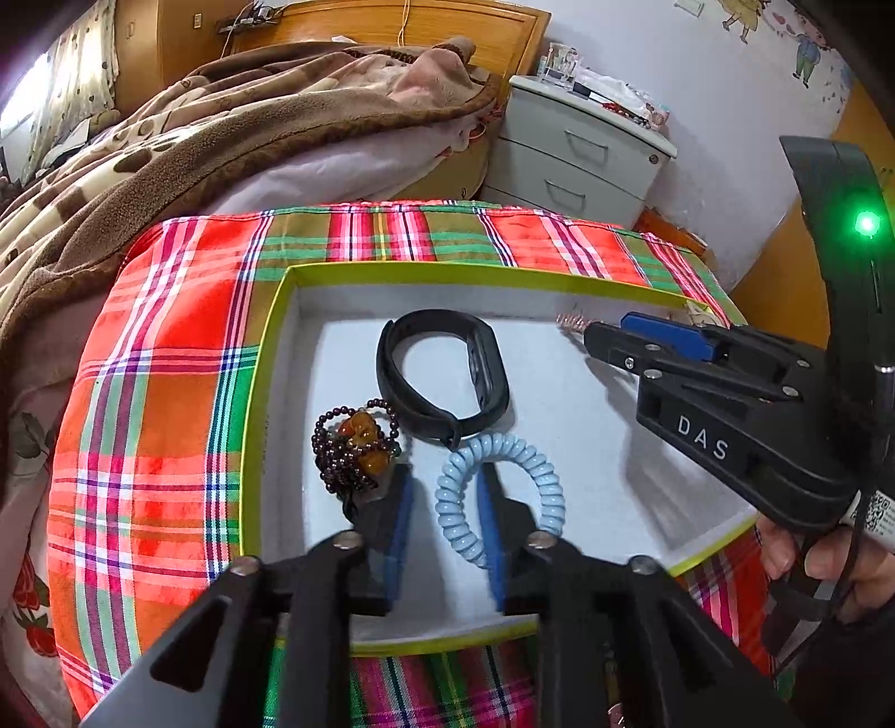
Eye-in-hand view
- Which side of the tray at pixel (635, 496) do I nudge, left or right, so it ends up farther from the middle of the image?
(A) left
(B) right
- (A) left
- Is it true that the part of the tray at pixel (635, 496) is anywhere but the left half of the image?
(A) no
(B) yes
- (B) yes
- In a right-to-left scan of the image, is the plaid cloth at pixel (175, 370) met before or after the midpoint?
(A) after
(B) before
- (A) after
